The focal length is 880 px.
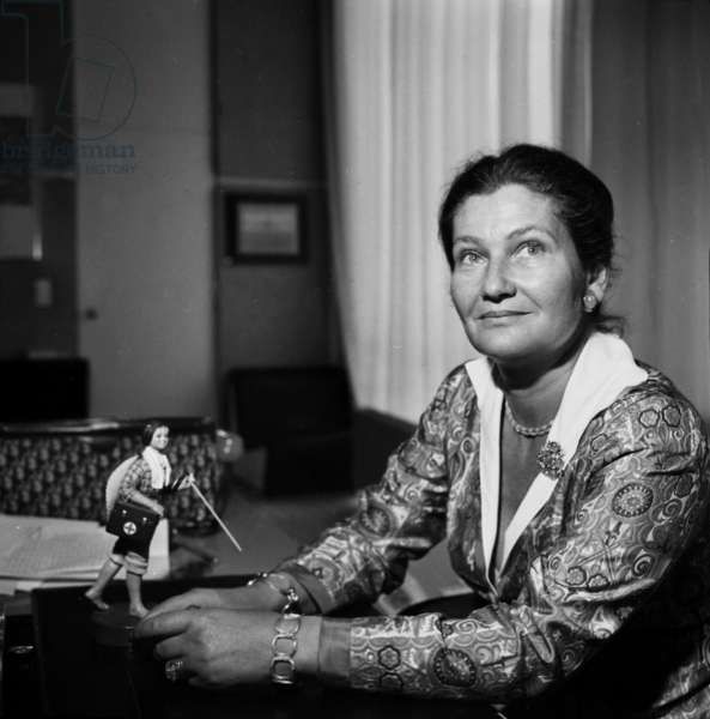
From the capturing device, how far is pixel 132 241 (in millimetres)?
2121

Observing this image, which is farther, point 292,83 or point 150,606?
point 292,83

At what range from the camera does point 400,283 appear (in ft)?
8.65

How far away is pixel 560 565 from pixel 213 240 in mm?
1462

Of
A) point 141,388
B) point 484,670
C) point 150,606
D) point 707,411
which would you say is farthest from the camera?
point 141,388

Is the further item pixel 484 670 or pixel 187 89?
pixel 187 89

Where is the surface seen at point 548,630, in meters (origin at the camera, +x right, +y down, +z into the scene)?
(0.22, 0.31, 1.01)

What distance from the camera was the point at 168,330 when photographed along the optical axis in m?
2.32

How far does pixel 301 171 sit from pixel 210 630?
169cm

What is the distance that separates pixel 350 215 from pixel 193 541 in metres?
1.34

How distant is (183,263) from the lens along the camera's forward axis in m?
2.24

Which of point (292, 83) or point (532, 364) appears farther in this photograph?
point (292, 83)

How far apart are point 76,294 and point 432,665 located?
1.71 metres

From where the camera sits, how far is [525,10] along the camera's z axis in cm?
213

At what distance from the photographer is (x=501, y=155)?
4.23 feet

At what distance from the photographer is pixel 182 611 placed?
1.03 m

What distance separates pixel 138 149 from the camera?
69.7 inches

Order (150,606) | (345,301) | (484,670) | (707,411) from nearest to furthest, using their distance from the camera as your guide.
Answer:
(484,670) < (150,606) < (707,411) < (345,301)

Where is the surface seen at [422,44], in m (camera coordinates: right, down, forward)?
(0.18, -0.86, 2.41)

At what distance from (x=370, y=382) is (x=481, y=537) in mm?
1237

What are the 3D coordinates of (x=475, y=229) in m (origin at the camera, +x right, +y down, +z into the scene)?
(0.17, -0.18, 1.25)

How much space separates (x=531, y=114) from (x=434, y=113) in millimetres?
387

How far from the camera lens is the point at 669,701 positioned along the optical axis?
121 cm
